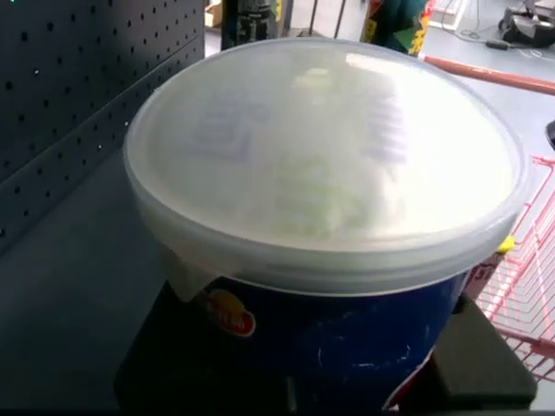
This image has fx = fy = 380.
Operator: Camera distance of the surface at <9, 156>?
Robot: 27.8 centimetres
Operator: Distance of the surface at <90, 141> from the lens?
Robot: 36.1 centimetres
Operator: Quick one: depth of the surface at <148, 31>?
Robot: 42.3 centimetres
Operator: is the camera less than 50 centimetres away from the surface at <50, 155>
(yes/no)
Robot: yes
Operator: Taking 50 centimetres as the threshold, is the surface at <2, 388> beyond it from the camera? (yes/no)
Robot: no
